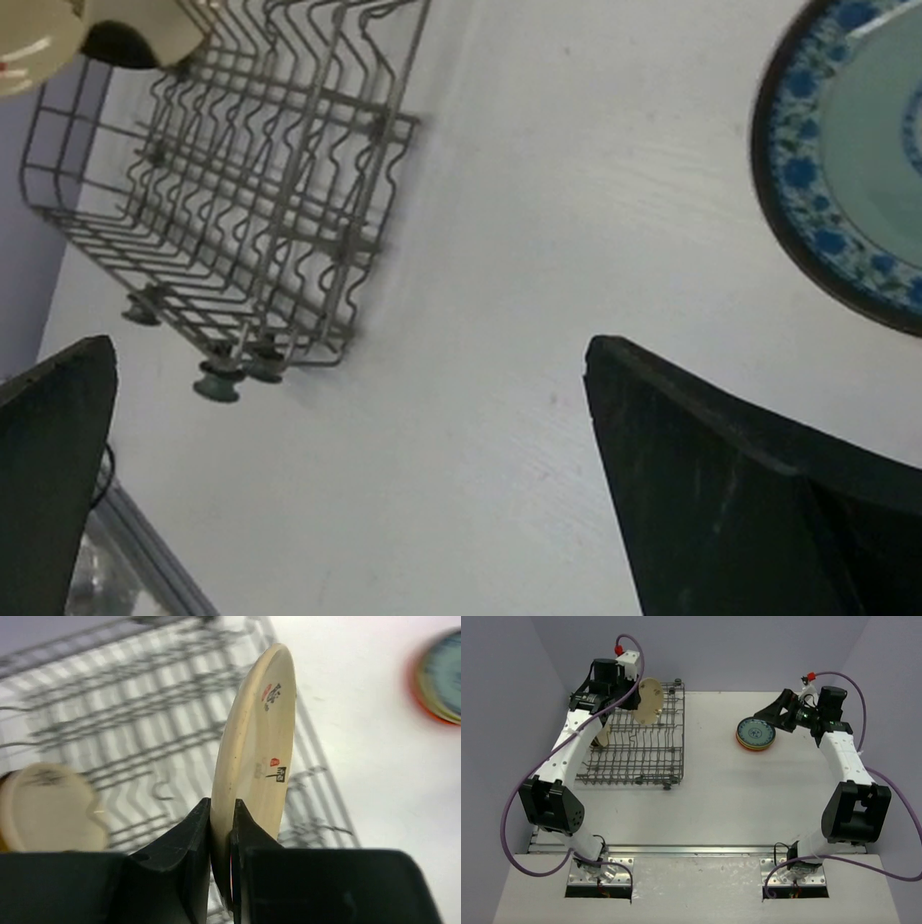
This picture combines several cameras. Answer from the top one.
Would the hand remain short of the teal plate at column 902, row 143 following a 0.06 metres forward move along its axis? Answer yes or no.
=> yes
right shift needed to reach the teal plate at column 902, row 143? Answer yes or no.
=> yes
